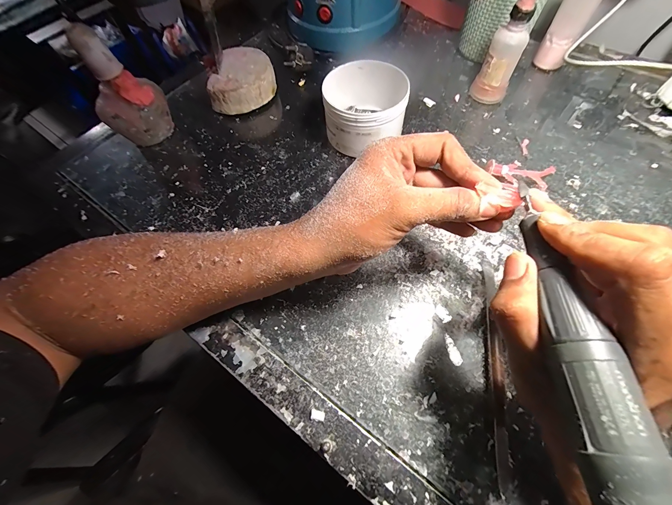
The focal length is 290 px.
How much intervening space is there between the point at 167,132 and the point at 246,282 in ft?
0.94

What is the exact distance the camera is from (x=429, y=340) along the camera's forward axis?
241 millimetres

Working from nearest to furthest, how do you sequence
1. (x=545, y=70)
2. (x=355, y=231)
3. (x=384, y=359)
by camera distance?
1. (x=355, y=231)
2. (x=384, y=359)
3. (x=545, y=70)

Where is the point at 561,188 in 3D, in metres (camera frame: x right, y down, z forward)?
(0.240, -0.068, 0.306)

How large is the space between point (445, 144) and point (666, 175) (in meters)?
0.30

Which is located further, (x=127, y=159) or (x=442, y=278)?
(x=127, y=159)

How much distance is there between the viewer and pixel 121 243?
0.22 metres

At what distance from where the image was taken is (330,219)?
189 millimetres

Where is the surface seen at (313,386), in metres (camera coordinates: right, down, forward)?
(-0.018, 0.107, 0.231)

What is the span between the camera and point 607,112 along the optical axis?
0.35 metres

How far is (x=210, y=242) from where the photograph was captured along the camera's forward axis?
0.21m

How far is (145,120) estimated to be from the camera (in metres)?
0.33

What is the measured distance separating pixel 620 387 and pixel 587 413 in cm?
1.6

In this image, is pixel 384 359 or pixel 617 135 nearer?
pixel 384 359

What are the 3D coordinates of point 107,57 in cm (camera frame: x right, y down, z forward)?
(-22.6, -19.2, 28.4)

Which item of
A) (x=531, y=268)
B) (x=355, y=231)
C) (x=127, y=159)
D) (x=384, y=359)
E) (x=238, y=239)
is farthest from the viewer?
(x=127, y=159)

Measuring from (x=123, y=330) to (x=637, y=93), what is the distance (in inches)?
24.35

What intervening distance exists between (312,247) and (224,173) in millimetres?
205

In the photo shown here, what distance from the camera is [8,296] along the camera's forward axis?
0.20 meters

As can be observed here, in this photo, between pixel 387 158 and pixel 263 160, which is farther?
pixel 263 160

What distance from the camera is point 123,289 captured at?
8.04 inches

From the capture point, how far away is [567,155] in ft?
1.07

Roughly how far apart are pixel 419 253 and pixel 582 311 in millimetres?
156
